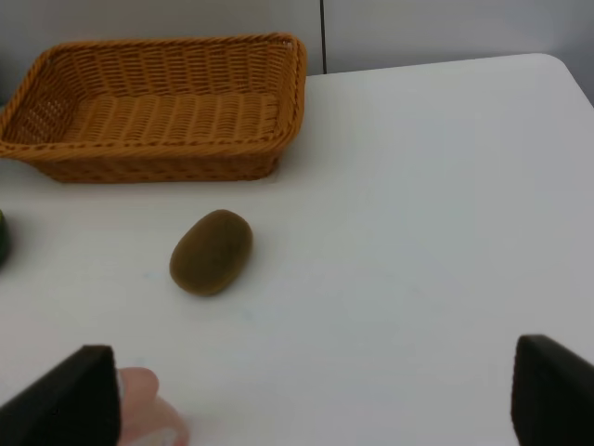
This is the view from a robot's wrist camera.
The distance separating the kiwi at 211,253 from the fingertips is 13.5 inches.
